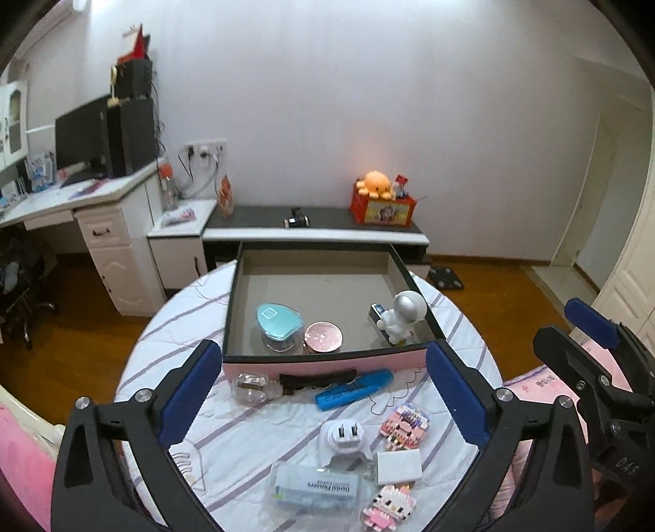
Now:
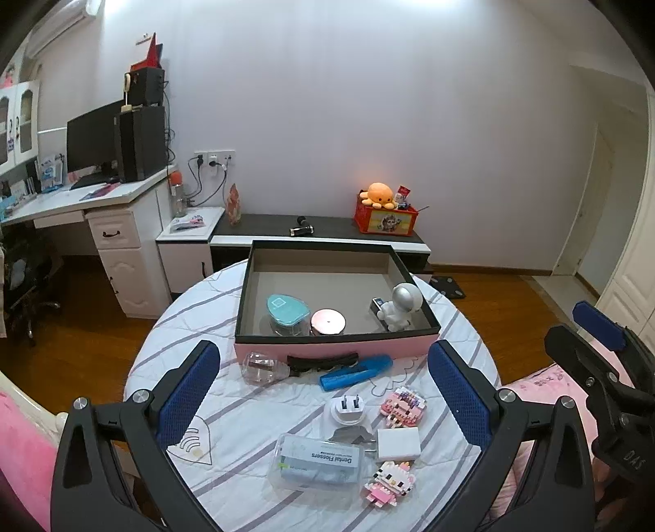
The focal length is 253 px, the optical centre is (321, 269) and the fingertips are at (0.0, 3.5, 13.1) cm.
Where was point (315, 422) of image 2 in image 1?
[311, 445]
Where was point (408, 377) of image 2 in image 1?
[410, 391]
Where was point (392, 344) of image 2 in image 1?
[393, 358]
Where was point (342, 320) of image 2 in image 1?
[339, 334]
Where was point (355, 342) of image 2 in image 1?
[353, 359]
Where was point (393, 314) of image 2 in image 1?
[395, 325]
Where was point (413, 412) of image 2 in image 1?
[415, 433]
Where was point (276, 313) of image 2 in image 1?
[266, 325]
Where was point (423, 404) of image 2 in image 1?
[426, 424]
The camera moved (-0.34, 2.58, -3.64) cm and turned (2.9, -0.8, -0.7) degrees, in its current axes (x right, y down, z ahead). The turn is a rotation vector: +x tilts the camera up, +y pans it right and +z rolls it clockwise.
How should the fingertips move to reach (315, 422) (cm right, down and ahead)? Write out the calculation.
Match in image 1: (311, 445)
Lens distortion: too large to triangulate
Depth ≈ 25.3 cm
Right of the camera ≈ -0.7 cm
Down from the camera ≈ 17.5 cm
Offset = (right, down, depth) - fingertips = (-0.7, 17.5, 25.3) - (0.0, 3.5, 13.1) = (-0.7, 14.0, 12.2) cm
Would closing now pinch that exact spot? no
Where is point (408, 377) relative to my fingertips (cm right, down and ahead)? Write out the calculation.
Match in image 1: (410, 391)
Lens distortion: too large to triangulate
Depth ≈ 31.4 cm
Right of the camera ≈ 12.1 cm
Down from the camera ≈ 14.9 cm
Offset = (right, down, depth) - fingertips = (12.1, 14.9, 31.4) - (0.0, 3.5, 13.1) = (12.1, 11.4, 18.3) cm
Would closing now pinch that exact spot? no
